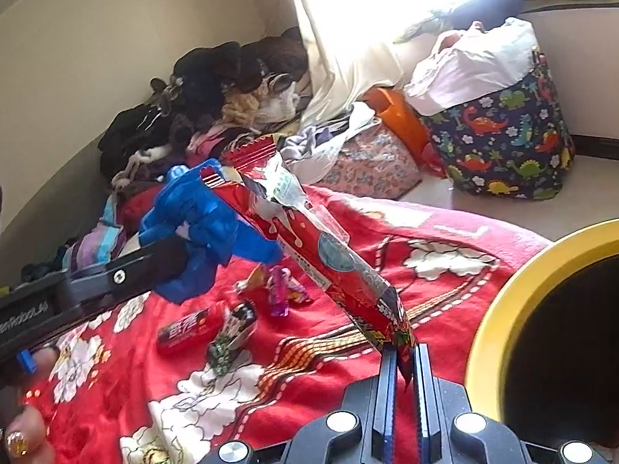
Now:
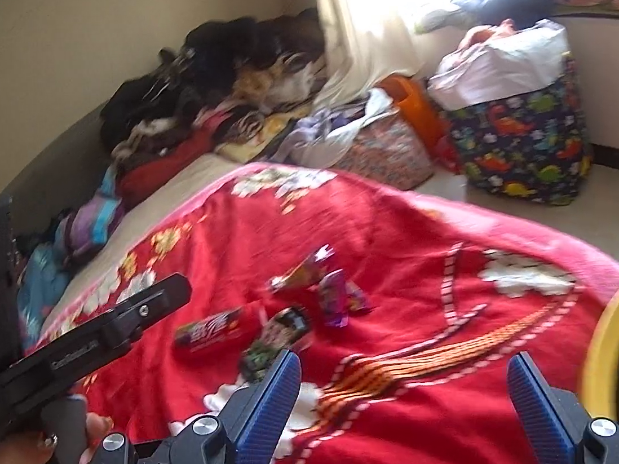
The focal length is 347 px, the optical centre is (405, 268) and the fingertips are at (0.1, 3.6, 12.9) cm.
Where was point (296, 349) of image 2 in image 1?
[244, 336]
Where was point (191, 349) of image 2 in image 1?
[169, 344]
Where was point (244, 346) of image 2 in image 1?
[210, 339]
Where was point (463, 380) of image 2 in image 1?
[372, 354]
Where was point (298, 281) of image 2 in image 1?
[256, 281]
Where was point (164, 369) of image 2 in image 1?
[148, 363]
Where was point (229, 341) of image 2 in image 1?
[199, 336]
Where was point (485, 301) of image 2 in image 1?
[405, 286]
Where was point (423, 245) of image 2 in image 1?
[358, 241]
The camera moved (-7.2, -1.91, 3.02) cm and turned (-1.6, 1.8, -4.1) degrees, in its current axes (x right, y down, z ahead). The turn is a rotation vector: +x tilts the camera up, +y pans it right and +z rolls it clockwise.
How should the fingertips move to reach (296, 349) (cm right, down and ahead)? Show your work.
Match in image 1: (244, 336)
Lens distortion: too large to triangulate
Estimated depth: about 24.2 cm
Right of the camera: about -8.0 cm
Down from the camera: about 6.0 cm
Offset = (right, down, depth) - fingertips = (-8.0, 6.0, 24.2) - (0.1, 3.6, 12.9) = (-8.1, 2.4, 11.3) cm
Between the fingers? no
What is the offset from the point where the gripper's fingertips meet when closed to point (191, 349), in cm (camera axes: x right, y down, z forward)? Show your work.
Match in image 1: (169, 344)
Lens distortion: too large to triangulate
Estimated depth: about 26.4 cm
Right of the camera: about -19.4 cm
Down from the camera: about 7.4 cm
Offset = (right, down, depth) - fingertips = (-19.4, 7.4, 26.4) - (0.1, 3.6, 12.9) = (-19.5, 3.8, 13.5) cm
Between the fingers? no
